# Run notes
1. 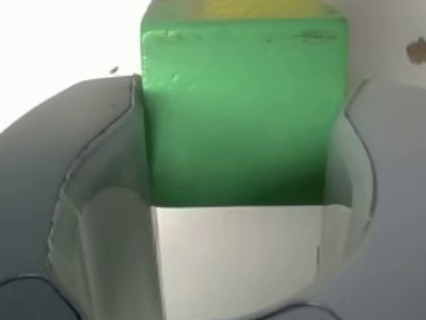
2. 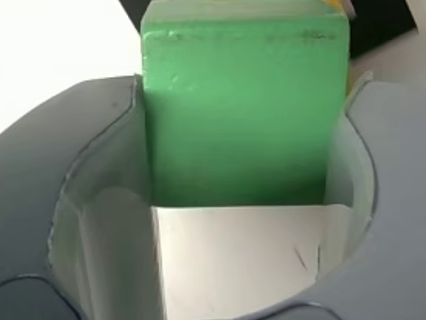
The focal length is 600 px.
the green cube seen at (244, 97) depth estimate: 10.9 centimetres
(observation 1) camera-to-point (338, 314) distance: 6.4 centimetres
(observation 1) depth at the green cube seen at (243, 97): 10.6 centimetres
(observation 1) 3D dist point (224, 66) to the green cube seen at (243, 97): 0.6 centimetres
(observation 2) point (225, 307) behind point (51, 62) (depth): 5.3 centimetres
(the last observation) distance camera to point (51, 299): 7.0 centimetres
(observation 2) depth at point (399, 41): 24.4 centimetres
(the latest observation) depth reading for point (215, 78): 10.8 centimetres
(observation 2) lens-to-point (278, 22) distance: 10.5 centimetres
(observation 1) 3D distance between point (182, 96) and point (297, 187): 2.6 centimetres
